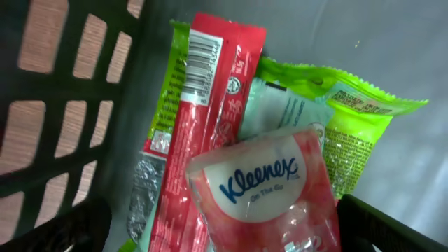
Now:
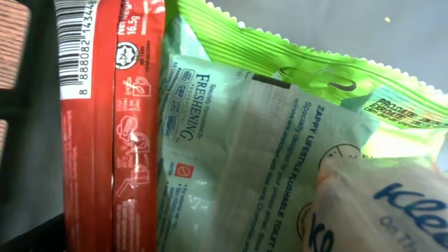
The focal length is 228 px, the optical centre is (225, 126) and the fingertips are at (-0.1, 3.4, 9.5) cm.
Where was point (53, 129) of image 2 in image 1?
[136, 99]
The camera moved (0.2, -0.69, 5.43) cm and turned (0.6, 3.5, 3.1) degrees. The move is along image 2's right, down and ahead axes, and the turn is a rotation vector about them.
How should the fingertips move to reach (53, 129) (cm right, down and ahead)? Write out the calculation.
Match in image 1: (136, 99)
Lens distortion: small
With the camera's turn undone = (136, 99) rotated by (-0.6, -3.5, -3.1) degrees = (118, 106)
Parallax in x = 118 - 53 = 65 px
Pixels from centre = 118 - 225 = -107 px
Depth = (focal length * move right - pixels from centre * move ahead) / parallax = (228 * 0.2 - (-107) * 5.43) / 65 = (45.6 - (-581.01)) / 65 = 626.61 / 65 = 9.6 cm
Right of the camera = (x - centre x) * depth / focal length = (53 - 225) * 9.6 / 228 = -7.2 cm
Down from the camera = (y - centre y) * depth / focal length = (129 - 126) * 9.6 / 228 = 0.1 cm
From the fingertips = (right, down, depth) - fingertips = (-7.2, 0.1, 9.6) - (-0.1, 3.4, 9.5) = (-7.1, -3.3, 0.1) cm
Between the fingers? no
